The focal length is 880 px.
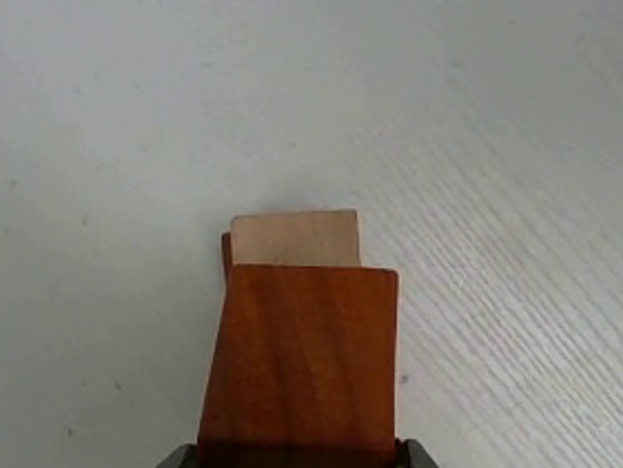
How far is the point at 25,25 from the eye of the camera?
24.2cm

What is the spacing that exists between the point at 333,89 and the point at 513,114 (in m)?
0.05

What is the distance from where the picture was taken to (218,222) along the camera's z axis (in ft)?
0.77

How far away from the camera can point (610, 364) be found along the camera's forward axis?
23.2 centimetres

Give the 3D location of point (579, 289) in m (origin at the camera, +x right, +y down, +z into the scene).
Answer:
(0.072, 0.015, 0.234)

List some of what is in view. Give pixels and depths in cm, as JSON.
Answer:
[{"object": "reddish-brown block", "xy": [302, 389], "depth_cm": 14.1}, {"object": "tan base block", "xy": [295, 236], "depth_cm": 20.7}]

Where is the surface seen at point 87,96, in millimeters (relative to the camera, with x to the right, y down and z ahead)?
(-59, -36, 240)

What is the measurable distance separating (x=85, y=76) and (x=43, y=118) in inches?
0.62

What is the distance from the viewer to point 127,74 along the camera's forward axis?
240 mm

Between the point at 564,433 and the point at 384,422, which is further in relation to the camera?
the point at 564,433

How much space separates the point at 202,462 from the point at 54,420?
0.367 ft

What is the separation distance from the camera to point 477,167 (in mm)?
238

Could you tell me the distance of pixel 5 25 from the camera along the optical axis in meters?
0.24

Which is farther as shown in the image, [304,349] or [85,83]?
[85,83]

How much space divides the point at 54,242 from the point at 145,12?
66mm

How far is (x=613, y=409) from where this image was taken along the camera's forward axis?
231 millimetres

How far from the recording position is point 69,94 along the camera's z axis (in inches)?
9.43
